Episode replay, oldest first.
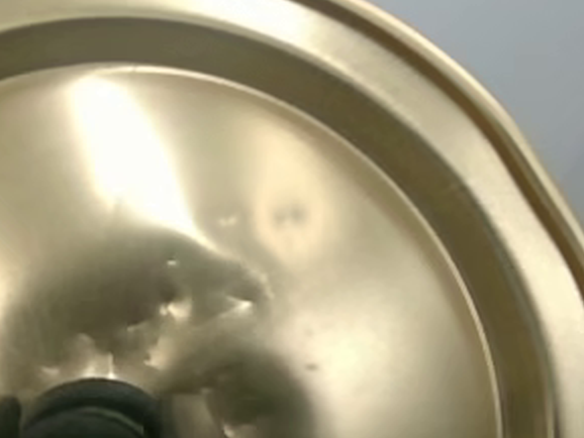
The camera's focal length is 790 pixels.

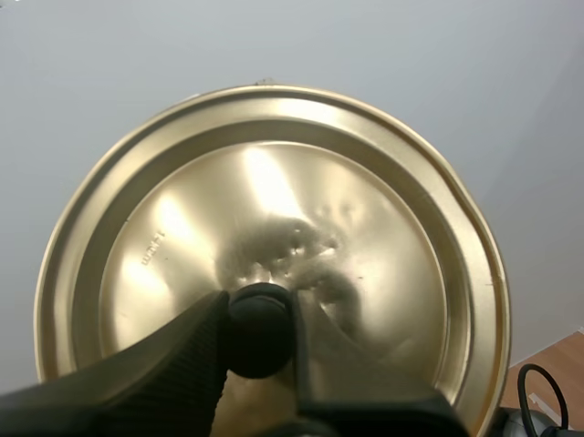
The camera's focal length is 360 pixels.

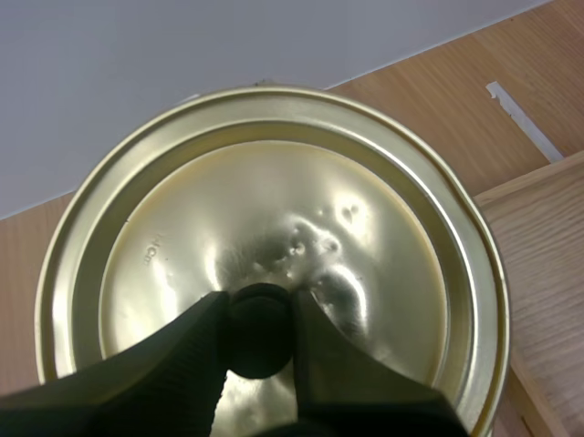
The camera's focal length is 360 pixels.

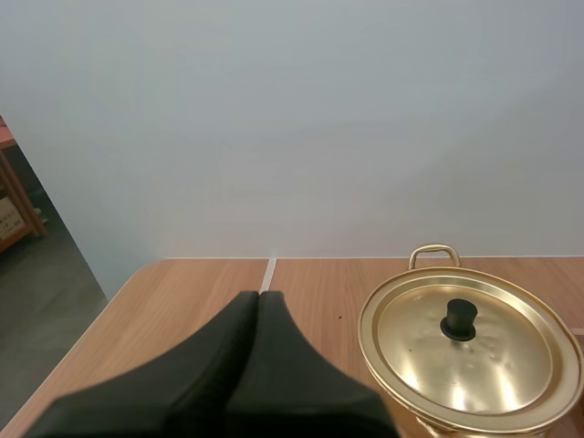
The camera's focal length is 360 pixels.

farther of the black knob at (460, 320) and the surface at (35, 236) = surface at (35, 236)
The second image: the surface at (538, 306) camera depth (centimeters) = 61.3
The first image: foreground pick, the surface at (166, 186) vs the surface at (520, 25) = surface at (166, 186)
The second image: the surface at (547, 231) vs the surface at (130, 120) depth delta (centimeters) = 20.9
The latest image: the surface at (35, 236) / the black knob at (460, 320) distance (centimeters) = 225.7
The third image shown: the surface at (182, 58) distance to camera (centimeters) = 22.8
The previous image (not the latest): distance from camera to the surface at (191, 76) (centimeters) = 24.3
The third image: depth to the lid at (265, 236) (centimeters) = 13.9
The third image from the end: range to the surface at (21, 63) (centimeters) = 31.8
